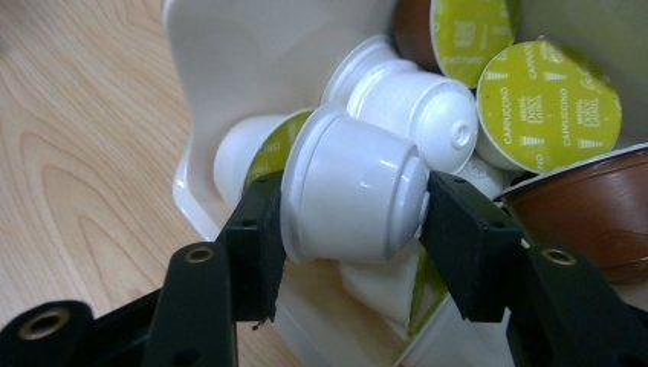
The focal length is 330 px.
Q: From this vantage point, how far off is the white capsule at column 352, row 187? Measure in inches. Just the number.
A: 3.1
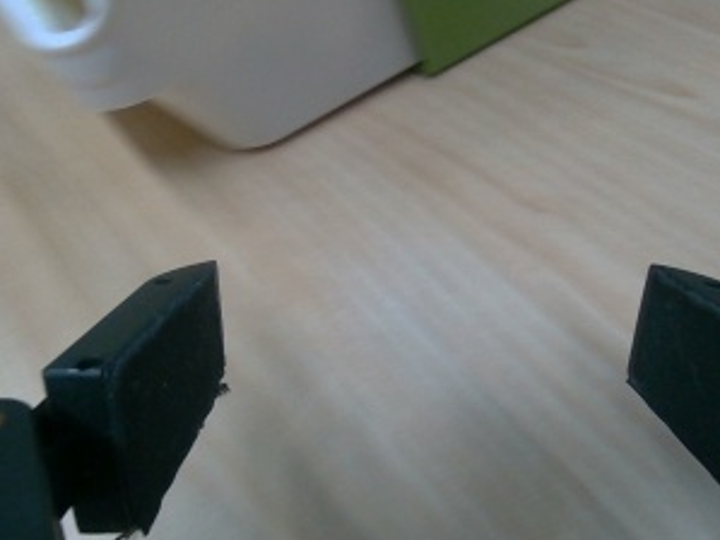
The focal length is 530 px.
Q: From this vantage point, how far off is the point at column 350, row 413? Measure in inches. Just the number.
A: 5.0
